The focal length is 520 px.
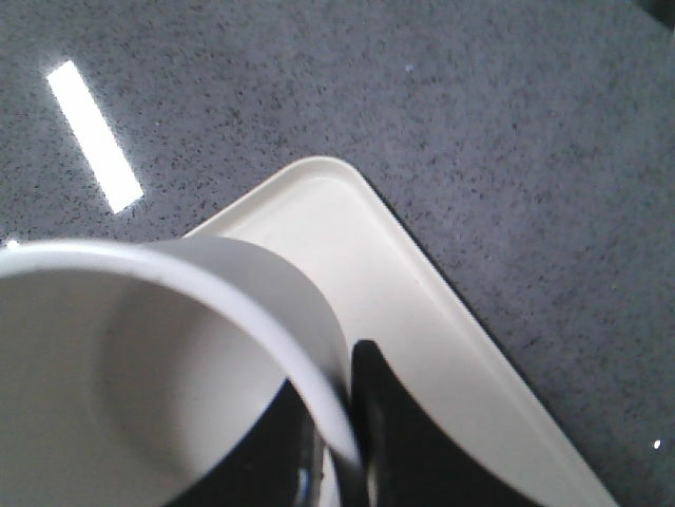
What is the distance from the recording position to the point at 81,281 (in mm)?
133

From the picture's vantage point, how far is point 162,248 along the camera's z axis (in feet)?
0.324

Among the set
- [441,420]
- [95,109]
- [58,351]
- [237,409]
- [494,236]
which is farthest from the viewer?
[95,109]

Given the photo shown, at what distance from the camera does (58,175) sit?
37.8 centimetres

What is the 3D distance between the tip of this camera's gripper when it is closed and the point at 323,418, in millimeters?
34

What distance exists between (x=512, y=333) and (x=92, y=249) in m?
0.238

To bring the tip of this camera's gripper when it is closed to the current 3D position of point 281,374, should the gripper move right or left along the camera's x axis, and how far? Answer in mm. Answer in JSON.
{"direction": "left", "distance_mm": 20}

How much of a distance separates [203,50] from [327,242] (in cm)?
19.1

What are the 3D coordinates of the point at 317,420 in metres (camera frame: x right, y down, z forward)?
(-0.003, 0.028, 0.083)

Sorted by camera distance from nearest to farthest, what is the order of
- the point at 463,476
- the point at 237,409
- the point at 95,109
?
the point at 463,476 < the point at 237,409 < the point at 95,109

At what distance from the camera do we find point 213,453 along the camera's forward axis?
16.2cm

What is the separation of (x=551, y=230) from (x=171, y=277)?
0.257m

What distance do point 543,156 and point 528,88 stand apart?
1.96 inches

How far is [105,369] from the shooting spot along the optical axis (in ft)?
0.522

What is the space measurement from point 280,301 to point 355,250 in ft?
0.650

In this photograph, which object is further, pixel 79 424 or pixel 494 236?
pixel 494 236

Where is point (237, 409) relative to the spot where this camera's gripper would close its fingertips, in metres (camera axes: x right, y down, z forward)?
(-0.033, 0.021, 0.048)

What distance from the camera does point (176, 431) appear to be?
162 millimetres

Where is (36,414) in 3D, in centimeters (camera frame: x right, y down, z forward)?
(-7.7, 4.5, 13.6)

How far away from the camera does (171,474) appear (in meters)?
0.158

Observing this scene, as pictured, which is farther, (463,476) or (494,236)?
(494,236)

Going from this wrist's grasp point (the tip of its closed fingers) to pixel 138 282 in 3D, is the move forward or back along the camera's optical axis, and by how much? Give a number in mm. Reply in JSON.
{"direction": "forward", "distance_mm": 42}

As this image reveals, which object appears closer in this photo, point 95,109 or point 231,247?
point 231,247

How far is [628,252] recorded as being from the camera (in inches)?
11.10

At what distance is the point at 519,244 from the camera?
29.4 centimetres

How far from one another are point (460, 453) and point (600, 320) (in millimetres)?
234

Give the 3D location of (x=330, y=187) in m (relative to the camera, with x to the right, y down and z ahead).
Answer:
(-0.002, -0.034, 0.327)
